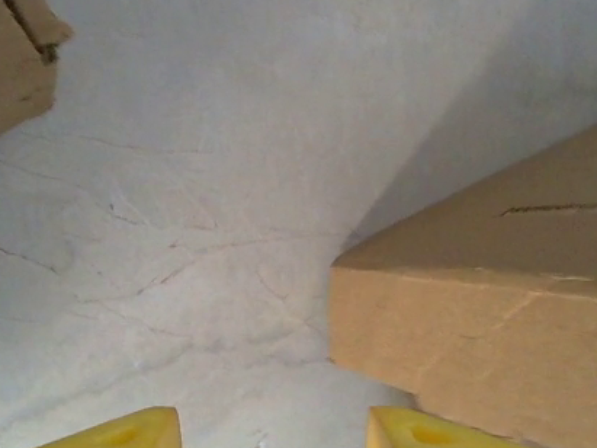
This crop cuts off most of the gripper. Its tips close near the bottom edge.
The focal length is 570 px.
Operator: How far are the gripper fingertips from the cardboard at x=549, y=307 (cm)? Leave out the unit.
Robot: 7.9
